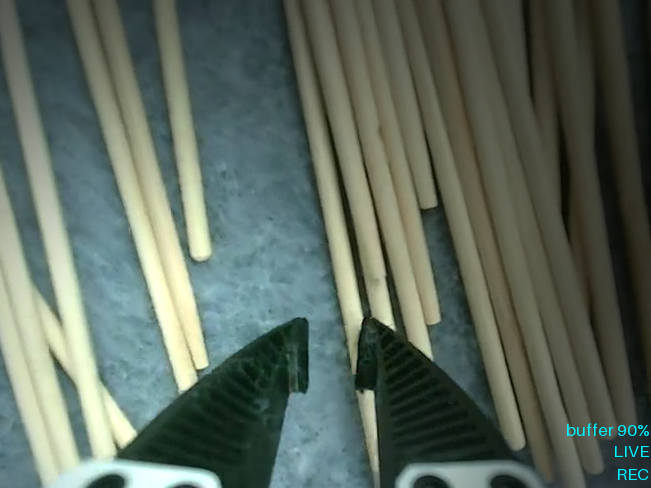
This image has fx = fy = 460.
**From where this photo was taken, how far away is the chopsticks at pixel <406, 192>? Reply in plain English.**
The camera is 4.8 in from the chopsticks at pixel <406, 192>.

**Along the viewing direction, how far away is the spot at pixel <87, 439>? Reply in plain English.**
Maybe 5.4 in.

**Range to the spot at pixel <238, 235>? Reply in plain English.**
About 5.1 in.

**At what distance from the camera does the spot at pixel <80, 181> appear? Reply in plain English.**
Close to 5.1 in.

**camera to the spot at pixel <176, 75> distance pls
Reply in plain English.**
4.8 in or so.

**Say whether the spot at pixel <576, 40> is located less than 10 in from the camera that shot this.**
Yes

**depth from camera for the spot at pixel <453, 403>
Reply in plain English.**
I'd estimate 3.7 in.

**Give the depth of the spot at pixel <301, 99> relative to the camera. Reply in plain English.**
4.8 in from the camera.

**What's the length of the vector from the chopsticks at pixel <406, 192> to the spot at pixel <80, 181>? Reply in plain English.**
I'd say 3.6 in.

